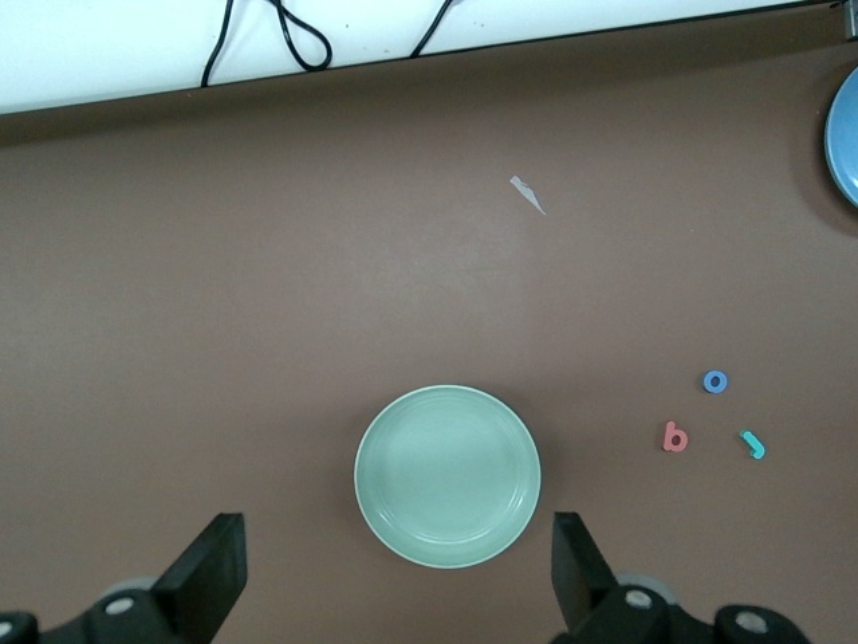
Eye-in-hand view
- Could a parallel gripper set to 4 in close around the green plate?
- no
